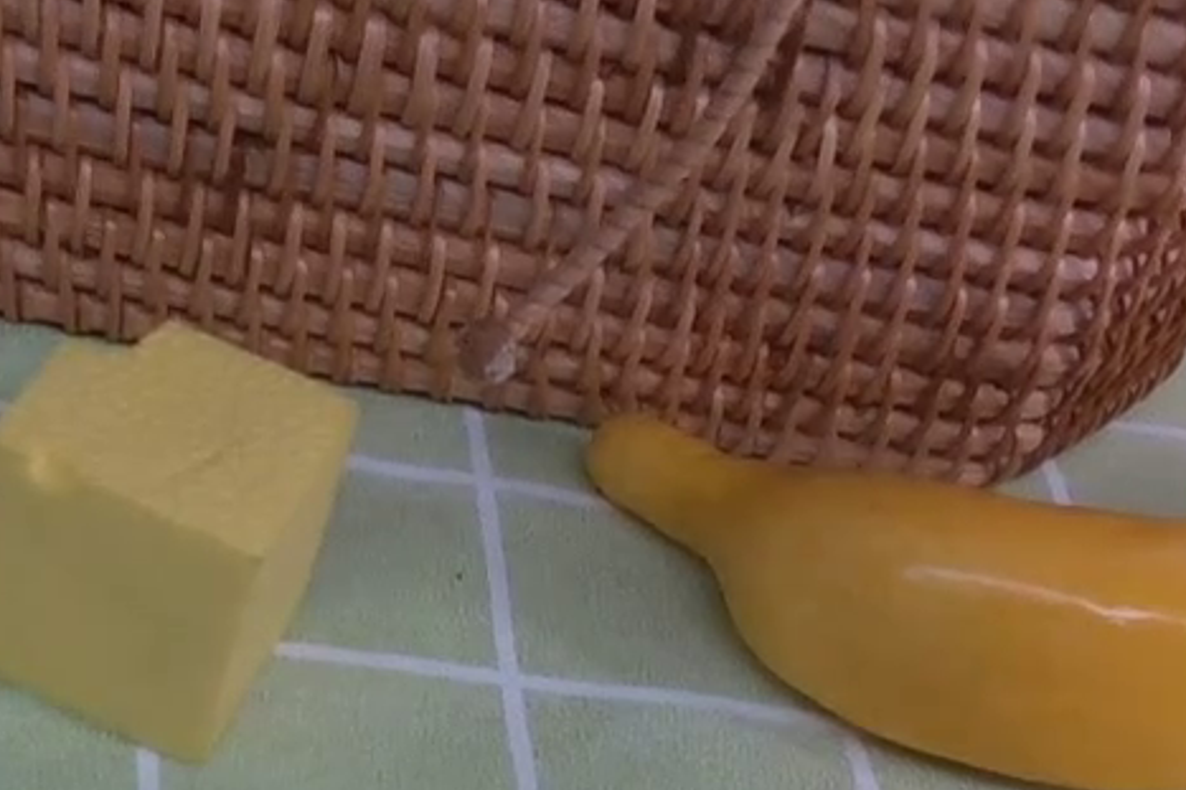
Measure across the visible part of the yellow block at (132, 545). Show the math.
Actual span ≈ 4.7 cm
Edges: (64, 709), (218, 341)
Span in the image = √((218 − 64)² + (709 − 341)²) = 399 px
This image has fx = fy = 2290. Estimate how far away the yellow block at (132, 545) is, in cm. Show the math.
Distance from the camera = focal length × actual span ÷ span in the image = 2290 × 4.7 ÷ 399 = 27.0 cm
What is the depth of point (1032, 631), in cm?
28.4
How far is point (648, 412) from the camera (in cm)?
31.9
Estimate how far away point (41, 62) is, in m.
0.28
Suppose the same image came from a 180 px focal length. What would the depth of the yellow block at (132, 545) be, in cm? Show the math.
Distance from the camera = focal length × actual span ÷ span in the image = 180 × 4.7 ÷ 399 = 2.1 cm
